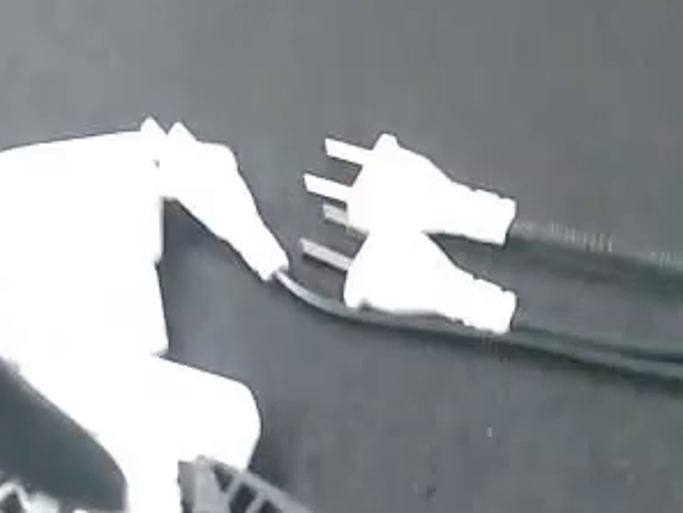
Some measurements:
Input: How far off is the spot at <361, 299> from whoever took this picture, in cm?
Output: 26.1
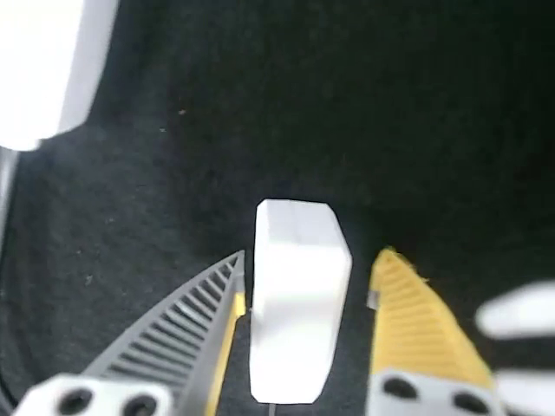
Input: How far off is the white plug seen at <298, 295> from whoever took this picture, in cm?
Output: 10.9
